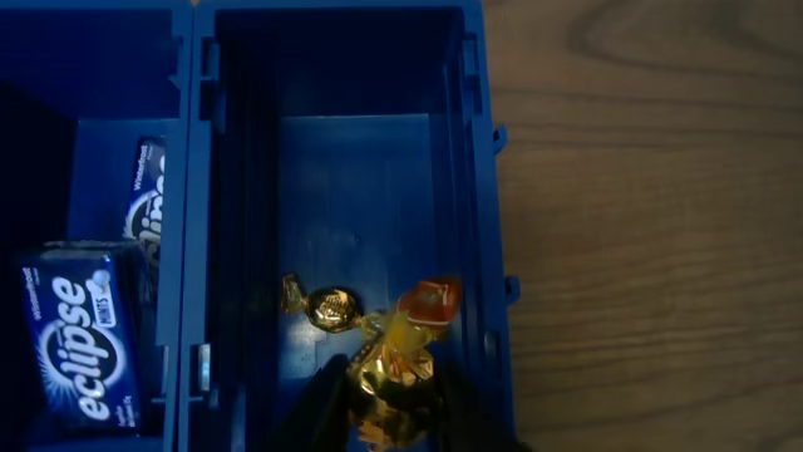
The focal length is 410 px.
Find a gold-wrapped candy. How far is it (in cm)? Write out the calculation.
Location: (330, 308)
Edge pixels: (282, 293), (360, 319)
Size in the image = √((360 - 282)² + (319 - 293)²) = 82 px
True size ≈ 4.1 cm
Depth = focal length · true size / size in the image = 410 · 4.1 / 82 = 20.5 cm
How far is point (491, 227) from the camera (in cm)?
13.2
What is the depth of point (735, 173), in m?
0.236
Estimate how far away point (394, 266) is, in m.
0.208
